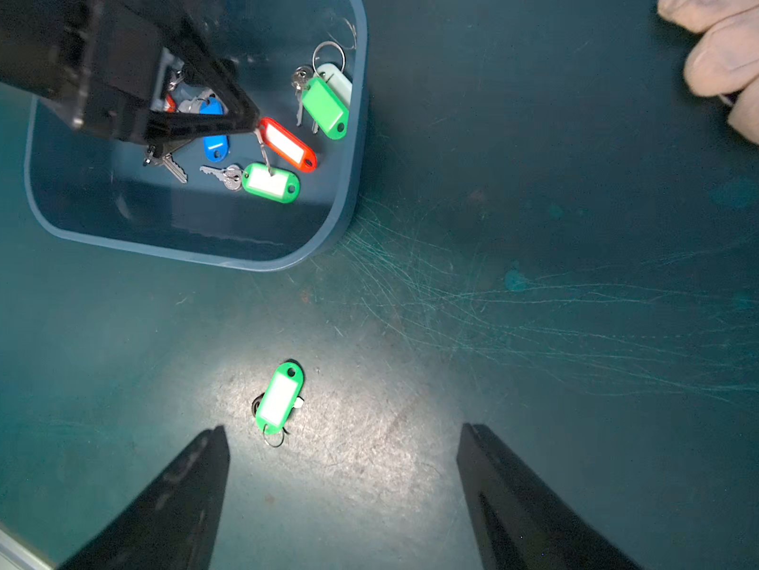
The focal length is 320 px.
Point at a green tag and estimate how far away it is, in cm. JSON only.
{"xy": [287, 381], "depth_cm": 23.5}
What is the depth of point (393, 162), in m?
0.226
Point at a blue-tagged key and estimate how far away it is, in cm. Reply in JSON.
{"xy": [218, 153], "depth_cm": 26.3}
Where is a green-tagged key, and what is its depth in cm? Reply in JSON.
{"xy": [275, 186], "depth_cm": 24.3}
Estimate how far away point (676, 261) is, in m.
0.180
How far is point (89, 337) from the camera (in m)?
0.296
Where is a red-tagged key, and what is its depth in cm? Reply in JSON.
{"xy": [281, 139], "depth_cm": 23.1}
